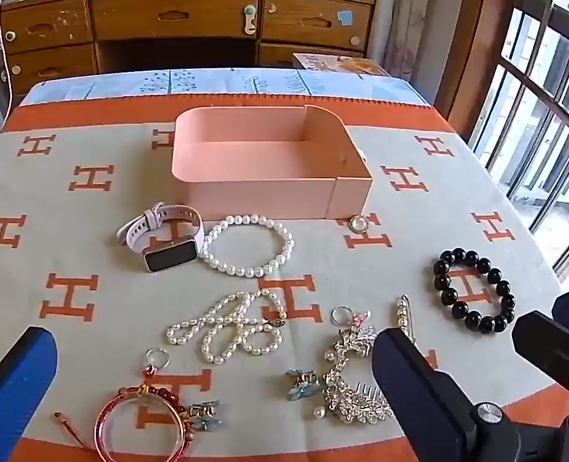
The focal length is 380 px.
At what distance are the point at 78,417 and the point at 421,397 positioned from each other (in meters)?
0.218

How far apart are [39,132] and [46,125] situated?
0.68 inches

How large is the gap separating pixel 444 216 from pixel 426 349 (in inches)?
6.65

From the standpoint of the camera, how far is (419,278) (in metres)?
0.326

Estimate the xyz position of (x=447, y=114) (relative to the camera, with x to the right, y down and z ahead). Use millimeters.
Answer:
(472, -317, 957)

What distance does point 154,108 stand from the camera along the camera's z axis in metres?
0.465

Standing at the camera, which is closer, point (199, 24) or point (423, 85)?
point (199, 24)

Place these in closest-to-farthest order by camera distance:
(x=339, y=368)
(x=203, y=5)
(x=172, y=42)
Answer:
1. (x=339, y=368)
2. (x=203, y=5)
3. (x=172, y=42)

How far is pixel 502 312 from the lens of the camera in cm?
30.1

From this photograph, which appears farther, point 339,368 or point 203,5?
point 203,5

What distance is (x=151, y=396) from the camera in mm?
215

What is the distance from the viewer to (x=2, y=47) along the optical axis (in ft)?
2.731

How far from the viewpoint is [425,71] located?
101.7 cm

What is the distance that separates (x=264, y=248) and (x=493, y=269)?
22.8 centimetres

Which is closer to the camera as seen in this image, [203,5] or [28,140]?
[28,140]

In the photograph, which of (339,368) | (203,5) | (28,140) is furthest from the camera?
(203,5)

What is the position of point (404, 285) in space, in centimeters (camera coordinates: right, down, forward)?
(10.7, 4.7, 31.8)

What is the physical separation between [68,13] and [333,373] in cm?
115.2

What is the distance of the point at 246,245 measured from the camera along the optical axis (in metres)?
0.324

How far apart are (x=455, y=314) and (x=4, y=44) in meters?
1.327

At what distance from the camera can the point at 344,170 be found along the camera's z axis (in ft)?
1.259

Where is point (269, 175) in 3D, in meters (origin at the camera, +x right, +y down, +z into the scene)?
(-0.015, -0.058, 0.391)

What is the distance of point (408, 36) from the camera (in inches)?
39.61
